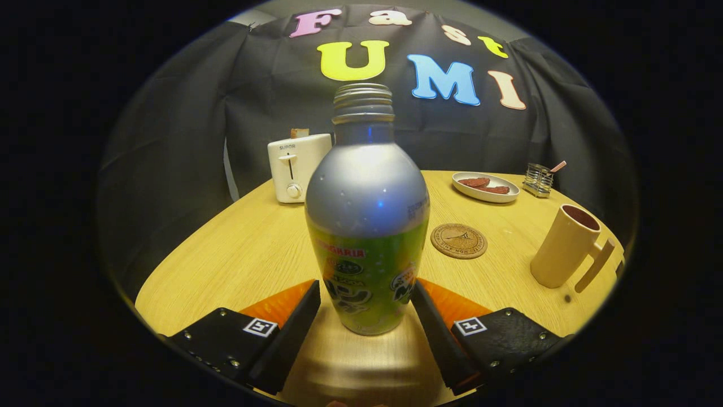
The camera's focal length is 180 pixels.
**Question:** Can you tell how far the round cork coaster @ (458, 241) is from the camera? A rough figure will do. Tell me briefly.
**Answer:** Maybe 22 cm.

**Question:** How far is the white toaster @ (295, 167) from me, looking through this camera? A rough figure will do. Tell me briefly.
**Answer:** Roughly 32 cm from the viewpoint.

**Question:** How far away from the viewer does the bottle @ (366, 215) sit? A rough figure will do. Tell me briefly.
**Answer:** Somewhere near 7 cm.

